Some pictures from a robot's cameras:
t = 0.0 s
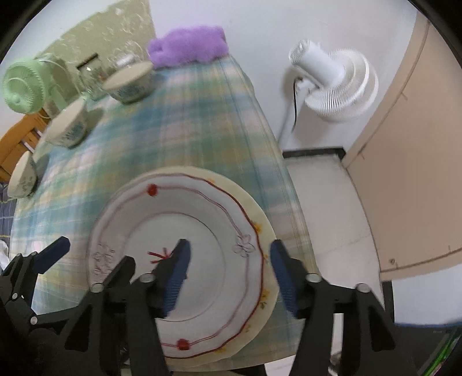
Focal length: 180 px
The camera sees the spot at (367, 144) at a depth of 32 inches.
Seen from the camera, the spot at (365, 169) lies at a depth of 35 inches.
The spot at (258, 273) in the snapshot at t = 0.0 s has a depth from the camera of 5 inches.
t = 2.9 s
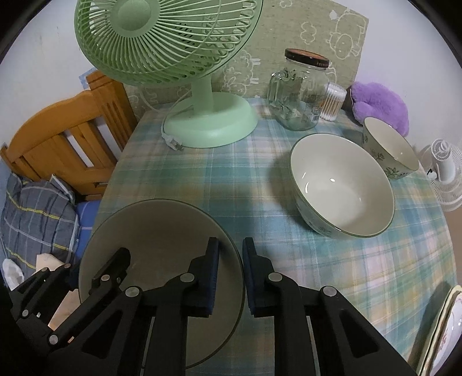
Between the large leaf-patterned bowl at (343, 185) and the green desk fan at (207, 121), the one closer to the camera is the large leaf-patterned bowl.
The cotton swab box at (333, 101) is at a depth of 11 inches.
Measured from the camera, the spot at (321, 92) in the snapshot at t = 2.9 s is 9 inches away.
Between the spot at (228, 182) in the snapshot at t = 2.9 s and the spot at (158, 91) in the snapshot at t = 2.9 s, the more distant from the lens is the spot at (158, 91) in the snapshot at t = 2.9 s.
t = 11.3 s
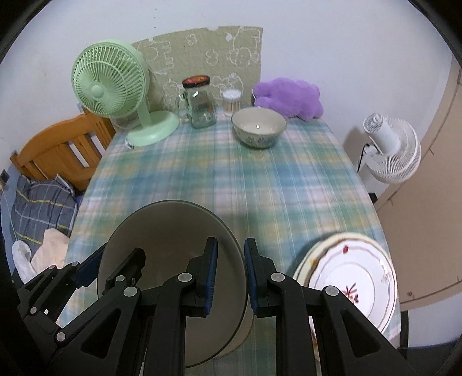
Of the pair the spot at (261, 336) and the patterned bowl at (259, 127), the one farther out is the patterned bowl at (259, 127).
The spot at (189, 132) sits 18 inches from the camera.
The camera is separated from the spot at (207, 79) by 15 inches.
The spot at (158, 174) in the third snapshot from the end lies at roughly 7 inches from the camera.
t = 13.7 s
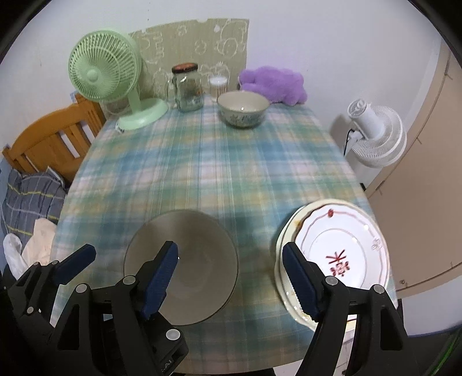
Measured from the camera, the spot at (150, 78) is 18 inches away.
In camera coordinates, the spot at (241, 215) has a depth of 11 inches.
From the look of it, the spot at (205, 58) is 17 inches from the camera.
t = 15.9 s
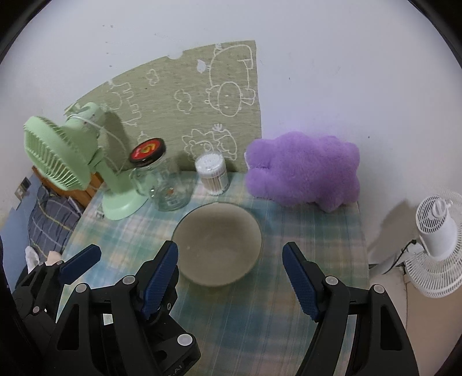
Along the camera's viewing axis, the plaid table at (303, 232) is 11 inches out.
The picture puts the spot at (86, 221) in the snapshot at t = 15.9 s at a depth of 15 inches.
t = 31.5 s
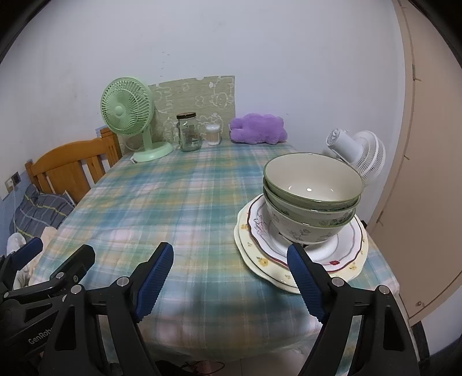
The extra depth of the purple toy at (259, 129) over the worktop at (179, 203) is 10 inches.
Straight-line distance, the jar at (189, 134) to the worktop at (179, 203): 13 inches.
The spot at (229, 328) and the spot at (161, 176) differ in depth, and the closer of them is the spot at (229, 328).
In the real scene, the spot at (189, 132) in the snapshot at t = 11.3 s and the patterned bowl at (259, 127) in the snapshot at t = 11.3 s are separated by 8 inches, point to point.
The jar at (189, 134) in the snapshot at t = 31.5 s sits 24 inches from the camera.
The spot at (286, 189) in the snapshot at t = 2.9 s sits 9 inches from the camera.
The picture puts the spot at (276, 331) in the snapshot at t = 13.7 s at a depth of 8 inches.
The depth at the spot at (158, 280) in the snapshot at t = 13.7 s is 3 inches.
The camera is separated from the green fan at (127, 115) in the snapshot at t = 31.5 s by 18 inches.
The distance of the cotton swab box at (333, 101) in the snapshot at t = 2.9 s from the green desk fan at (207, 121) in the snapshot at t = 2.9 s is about 10 inches.
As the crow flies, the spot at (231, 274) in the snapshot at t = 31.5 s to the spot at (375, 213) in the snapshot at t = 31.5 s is 52 inches.
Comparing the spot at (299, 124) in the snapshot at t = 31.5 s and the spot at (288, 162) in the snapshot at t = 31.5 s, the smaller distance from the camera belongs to the spot at (288, 162) in the snapshot at t = 31.5 s.
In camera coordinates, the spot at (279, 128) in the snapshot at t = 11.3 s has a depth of 15 inches.
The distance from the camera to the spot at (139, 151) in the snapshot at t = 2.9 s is 11 inches.
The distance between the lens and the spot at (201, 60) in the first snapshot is 15 inches.
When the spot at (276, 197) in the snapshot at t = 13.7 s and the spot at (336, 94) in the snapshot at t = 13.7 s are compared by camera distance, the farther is the spot at (336, 94) in the snapshot at t = 13.7 s.
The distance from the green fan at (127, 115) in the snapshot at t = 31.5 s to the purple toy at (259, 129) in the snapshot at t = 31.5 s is 19 inches.
